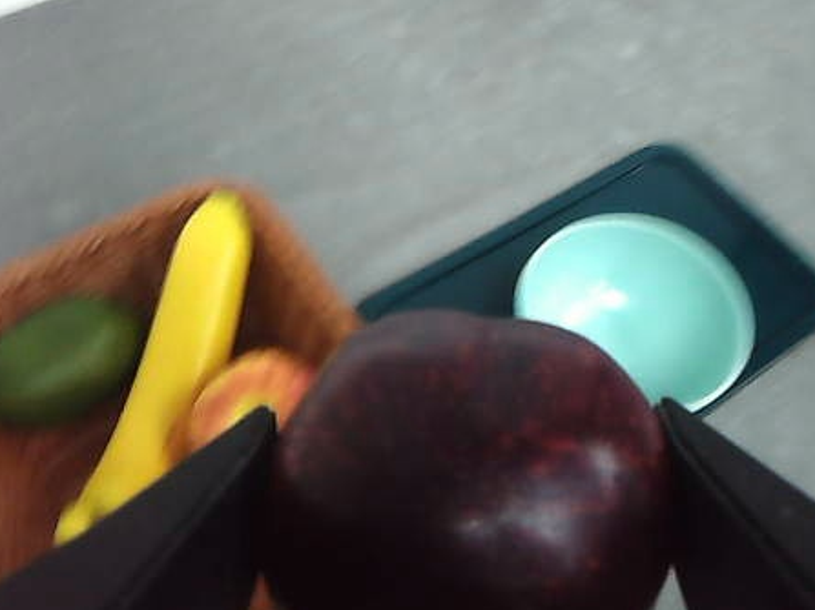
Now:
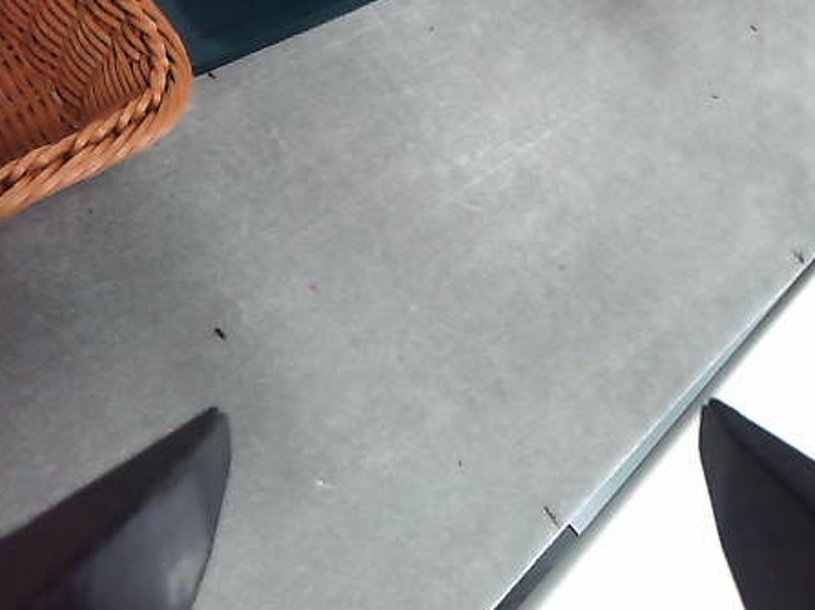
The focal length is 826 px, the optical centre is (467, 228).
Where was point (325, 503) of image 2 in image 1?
out of view
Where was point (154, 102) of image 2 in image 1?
out of view
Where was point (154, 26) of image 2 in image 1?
hidden
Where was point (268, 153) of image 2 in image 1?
out of view
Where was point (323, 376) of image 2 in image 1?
out of view
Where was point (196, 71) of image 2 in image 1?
hidden
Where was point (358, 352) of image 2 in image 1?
out of view
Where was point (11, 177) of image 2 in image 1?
out of view
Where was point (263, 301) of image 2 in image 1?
out of view
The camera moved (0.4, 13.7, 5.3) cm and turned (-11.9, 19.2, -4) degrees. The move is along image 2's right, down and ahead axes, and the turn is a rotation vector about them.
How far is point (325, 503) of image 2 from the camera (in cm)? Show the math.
Same point in image 1: out of view, so can't triangulate
Depth by eye ≈ 32.7 cm
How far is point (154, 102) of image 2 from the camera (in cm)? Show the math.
Same point in image 1: out of view, so can't triangulate
Depth by eye ≈ 30.0 cm
